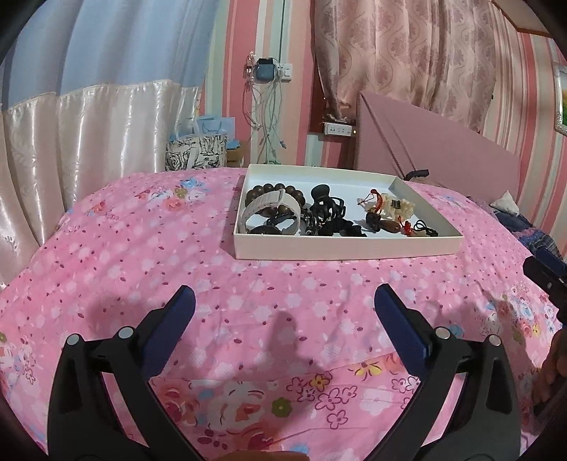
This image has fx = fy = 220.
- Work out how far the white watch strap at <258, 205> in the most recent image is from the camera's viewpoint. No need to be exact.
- About 21 cm from the camera.
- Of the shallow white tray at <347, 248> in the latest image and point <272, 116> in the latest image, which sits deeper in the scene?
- That's point <272, 116> in the latest image.
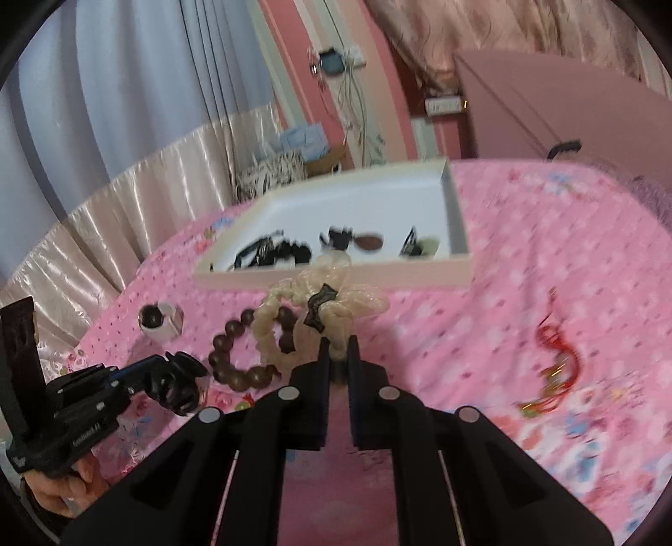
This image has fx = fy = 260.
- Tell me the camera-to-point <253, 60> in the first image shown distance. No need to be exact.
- Looks like 82 cm.
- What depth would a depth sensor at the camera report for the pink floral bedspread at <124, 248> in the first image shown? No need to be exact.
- 22 cm, roughly.
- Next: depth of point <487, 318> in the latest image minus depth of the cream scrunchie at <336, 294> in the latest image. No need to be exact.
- The gap is 3 cm.
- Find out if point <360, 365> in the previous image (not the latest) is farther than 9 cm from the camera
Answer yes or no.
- yes
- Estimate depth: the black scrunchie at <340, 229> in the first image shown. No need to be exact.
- The black scrunchie at <340, 229> in the first image shown sits about 28 cm away.
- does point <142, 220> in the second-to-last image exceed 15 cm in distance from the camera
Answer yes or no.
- yes
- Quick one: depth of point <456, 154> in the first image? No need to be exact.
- Roughly 103 cm.
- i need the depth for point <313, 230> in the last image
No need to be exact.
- 36 cm from the camera.
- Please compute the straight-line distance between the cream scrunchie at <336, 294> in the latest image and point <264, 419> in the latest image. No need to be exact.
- It's about 9 cm.
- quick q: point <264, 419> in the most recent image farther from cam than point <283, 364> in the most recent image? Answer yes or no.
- no
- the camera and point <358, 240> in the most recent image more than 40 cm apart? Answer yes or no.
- no
